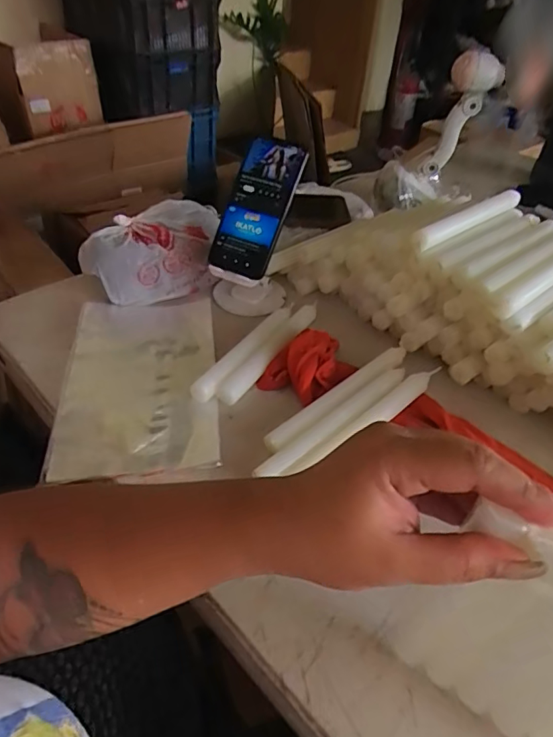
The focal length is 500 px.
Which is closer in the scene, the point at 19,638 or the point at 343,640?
the point at 19,638

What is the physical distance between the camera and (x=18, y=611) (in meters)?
0.268

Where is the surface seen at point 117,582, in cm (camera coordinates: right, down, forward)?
(-8.1, 11.0, 25.8)

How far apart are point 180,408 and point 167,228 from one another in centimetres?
25.9

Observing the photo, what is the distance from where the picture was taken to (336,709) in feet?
1.078

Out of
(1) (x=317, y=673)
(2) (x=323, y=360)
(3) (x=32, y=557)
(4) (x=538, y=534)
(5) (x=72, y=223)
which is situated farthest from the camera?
(5) (x=72, y=223)

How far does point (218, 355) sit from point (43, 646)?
332 mm

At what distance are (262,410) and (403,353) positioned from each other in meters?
0.181

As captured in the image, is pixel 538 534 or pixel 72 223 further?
pixel 72 223

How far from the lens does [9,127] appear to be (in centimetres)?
156.8

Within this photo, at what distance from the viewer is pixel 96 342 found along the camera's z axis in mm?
562

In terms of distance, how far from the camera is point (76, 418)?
501 millimetres

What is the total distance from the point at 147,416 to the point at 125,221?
28.9 centimetres

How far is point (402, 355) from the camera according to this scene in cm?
57.9

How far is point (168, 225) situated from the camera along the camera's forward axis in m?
0.640

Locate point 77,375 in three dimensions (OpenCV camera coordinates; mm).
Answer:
(-209, 8, 530)

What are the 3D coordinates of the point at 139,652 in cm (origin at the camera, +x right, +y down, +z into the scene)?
(-14.2, 29.6, 52.5)

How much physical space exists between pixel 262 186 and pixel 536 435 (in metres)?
0.420

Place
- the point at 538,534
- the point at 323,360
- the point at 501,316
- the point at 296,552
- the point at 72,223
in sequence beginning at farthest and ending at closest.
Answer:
the point at 72,223
the point at 323,360
the point at 501,316
the point at 296,552
the point at 538,534

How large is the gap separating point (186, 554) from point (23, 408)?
68.3 cm

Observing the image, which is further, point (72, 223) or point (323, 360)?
point (72, 223)

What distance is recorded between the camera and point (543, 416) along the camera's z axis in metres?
0.533

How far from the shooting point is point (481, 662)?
282 mm
